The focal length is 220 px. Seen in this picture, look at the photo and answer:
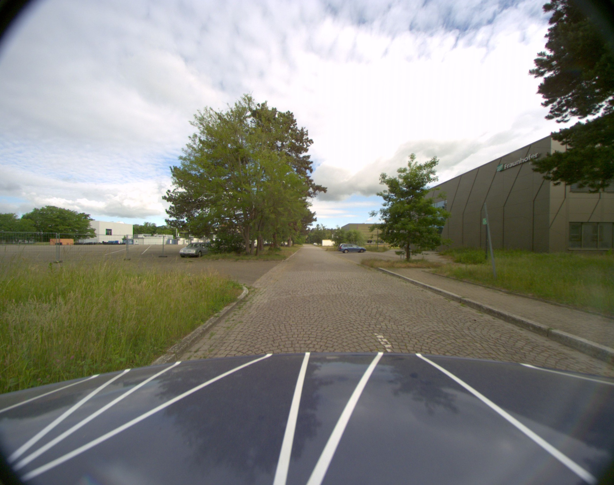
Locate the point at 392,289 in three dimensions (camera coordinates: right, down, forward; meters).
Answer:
(3.07, 1.63, 7.85)

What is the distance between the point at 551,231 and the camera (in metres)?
17.2

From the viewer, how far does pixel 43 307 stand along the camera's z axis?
3.59 metres

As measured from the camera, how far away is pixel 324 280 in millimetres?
9337

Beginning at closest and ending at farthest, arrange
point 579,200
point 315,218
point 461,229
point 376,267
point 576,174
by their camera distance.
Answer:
point 576,174 < point 376,267 < point 579,200 < point 461,229 < point 315,218

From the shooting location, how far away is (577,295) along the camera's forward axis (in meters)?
5.28

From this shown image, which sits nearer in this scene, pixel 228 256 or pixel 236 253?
pixel 228 256

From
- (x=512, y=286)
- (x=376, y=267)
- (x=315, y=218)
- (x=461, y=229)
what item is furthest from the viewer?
(x=315, y=218)

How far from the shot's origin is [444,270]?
10302mm

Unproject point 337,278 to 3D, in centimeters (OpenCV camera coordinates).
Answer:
(135, 155, 982)

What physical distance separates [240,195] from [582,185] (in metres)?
19.0

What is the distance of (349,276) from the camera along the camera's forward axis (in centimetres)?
1041

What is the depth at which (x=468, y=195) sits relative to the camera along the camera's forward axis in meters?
25.8

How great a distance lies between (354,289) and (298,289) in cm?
200

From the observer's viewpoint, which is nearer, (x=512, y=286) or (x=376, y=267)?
(x=512, y=286)

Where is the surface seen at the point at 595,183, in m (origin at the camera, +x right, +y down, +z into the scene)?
(9.89, -2.10, 7.41)

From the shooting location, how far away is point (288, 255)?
25.0m

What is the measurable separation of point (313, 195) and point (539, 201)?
76.9 ft

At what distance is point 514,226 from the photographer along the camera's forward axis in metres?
20.1

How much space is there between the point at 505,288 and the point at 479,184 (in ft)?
75.4

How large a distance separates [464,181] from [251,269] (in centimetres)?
2793

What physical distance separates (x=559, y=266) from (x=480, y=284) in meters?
9.73

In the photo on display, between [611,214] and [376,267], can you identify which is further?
[611,214]
